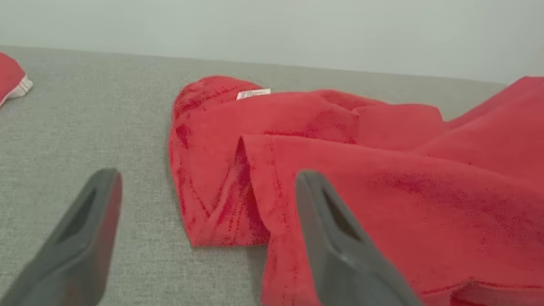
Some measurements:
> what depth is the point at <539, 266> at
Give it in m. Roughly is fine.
0.24 m
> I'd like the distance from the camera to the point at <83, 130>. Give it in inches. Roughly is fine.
11 in
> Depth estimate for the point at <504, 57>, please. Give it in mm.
786 mm
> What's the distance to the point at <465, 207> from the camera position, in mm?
241 mm
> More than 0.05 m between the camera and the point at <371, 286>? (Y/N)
Y
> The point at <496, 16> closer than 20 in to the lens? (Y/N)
N
